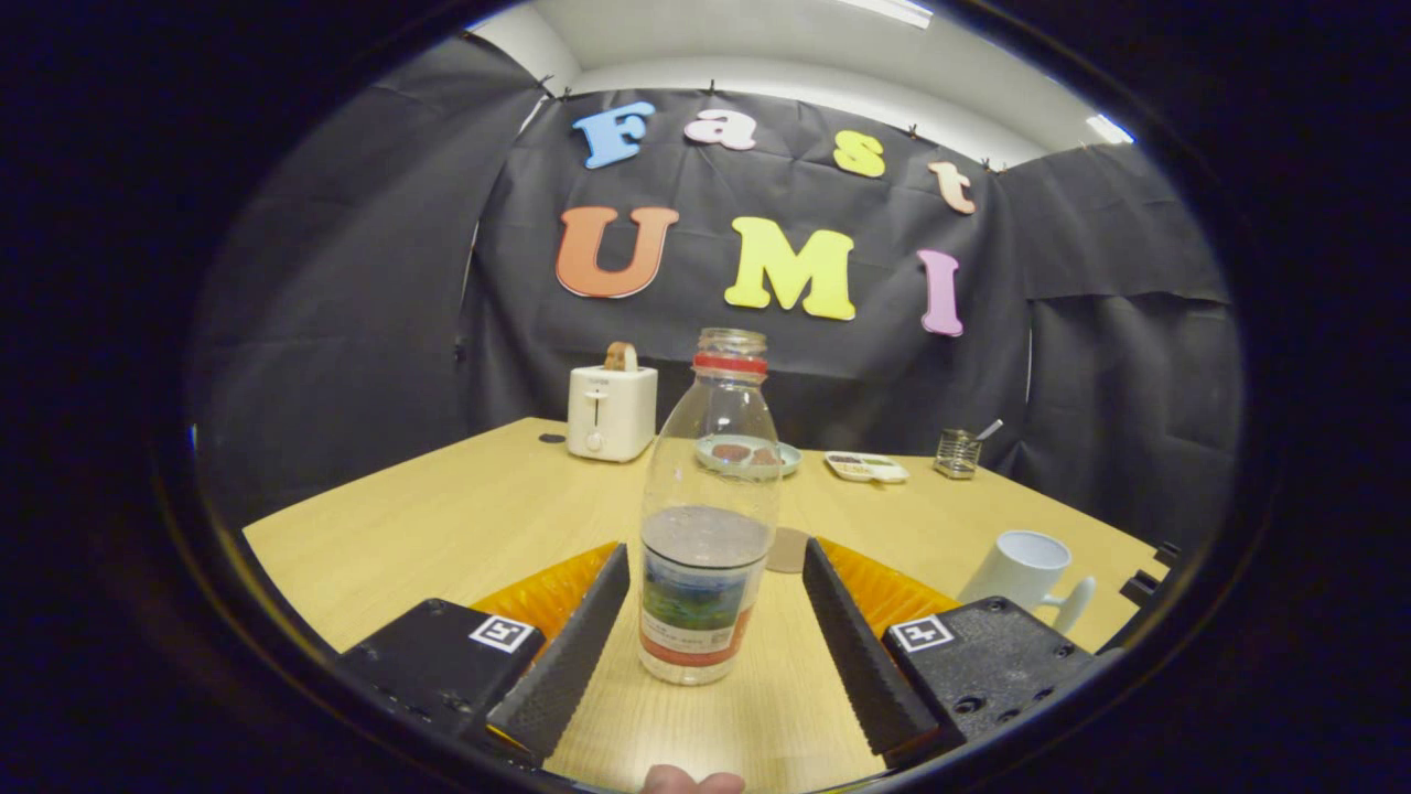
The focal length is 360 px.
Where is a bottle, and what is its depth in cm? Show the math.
Pixel: (712, 467)
Edges: (643, 498), (776, 515)
Size in pixels = √((776 − 643)² + (515 − 498)²) = 134 px
Real size ≈ 5.8 cm
Distance = focal length × real size / size in pixels = 360 × 5.8 / 134 = 15.6 cm
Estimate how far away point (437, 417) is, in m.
0.72
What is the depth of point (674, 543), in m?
0.14
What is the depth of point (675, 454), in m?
0.15
